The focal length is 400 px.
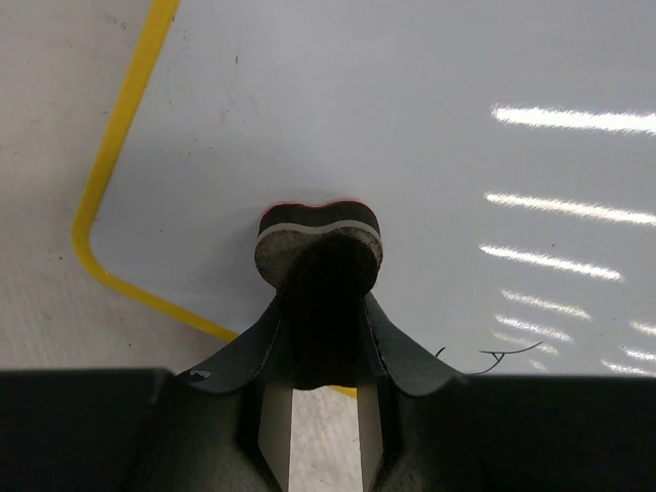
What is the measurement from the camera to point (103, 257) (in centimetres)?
16.4

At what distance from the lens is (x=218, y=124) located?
0.17 meters

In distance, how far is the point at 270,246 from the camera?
0.11 metres

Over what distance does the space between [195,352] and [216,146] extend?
89mm

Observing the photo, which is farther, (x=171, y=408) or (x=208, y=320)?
(x=208, y=320)

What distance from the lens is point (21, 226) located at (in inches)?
6.09

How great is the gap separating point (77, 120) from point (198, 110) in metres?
0.05

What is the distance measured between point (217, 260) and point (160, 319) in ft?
0.11

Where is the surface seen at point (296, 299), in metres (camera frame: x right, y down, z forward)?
(-0.010, 0.014, 0.121)

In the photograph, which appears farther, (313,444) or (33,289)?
(313,444)

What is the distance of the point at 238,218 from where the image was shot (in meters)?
0.17

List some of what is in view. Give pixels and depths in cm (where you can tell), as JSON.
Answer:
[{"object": "small black eraser", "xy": [318, 246], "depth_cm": 11.4}, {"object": "board", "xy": [429, 123]}]

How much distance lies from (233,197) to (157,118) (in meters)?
0.05

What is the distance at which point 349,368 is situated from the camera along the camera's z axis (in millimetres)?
136

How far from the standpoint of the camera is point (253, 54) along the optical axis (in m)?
0.15

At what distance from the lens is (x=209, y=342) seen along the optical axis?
0.581 feet

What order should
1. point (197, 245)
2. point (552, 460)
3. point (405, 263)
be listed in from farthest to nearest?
1. point (197, 245)
2. point (405, 263)
3. point (552, 460)

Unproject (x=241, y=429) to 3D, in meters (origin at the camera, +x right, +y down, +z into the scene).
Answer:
(-0.013, 0.026, 0.058)
